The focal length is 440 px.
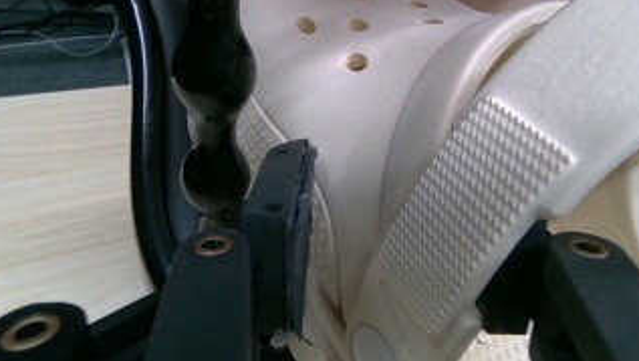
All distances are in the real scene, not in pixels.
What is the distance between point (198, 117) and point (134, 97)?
0.099 m

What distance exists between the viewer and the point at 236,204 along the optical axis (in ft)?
0.297

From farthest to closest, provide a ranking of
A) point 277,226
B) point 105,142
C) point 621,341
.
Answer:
point 105,142 > point 277,226 > point 621,341

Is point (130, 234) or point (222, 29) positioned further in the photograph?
point (130, 234)

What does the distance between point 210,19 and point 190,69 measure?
11 millimetres

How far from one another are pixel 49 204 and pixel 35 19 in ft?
5.907

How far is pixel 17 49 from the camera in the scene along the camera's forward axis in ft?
5.323

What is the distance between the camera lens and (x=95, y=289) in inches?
10.80

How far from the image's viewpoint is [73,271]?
281 millimetres

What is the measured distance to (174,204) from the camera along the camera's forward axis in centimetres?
16.3

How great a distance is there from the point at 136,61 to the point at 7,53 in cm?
182.4

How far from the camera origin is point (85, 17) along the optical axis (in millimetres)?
1766

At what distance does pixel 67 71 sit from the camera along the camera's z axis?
62.18 inches

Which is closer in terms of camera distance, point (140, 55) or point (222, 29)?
point (222, 29)

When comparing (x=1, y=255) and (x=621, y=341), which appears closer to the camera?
(x=621, y=341)

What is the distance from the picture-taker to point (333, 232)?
94 millimetres

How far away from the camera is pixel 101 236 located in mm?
302

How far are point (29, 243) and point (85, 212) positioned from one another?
0.037 m

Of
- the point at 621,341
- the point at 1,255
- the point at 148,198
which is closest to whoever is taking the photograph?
the point at 621,341

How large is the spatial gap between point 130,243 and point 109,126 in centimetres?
13.8

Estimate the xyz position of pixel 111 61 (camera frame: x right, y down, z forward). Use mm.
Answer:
(-781, -450, 1656)

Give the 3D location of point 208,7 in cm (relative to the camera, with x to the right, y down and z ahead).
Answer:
(-1.9, -3.0, 7.4)

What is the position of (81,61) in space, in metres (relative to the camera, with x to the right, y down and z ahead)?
(-0.878, -0.442, 1.629)
